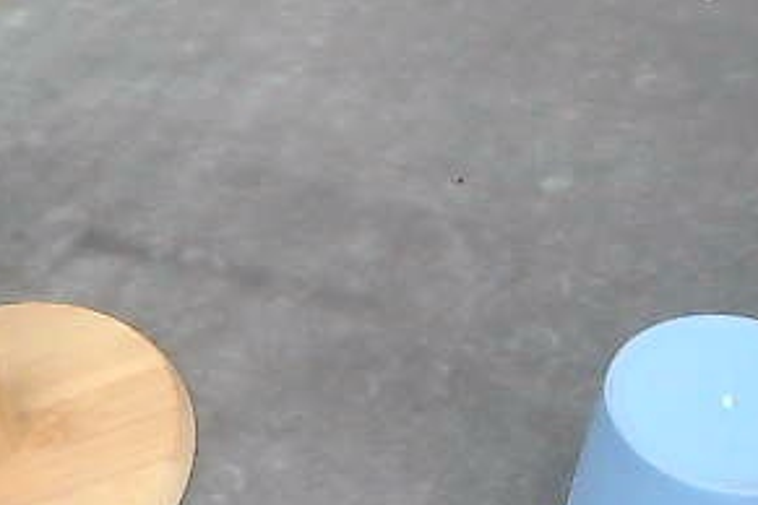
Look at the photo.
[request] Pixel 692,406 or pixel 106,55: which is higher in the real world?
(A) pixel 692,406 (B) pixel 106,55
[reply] (A)
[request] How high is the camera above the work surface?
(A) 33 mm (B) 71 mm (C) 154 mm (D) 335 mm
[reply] (D)
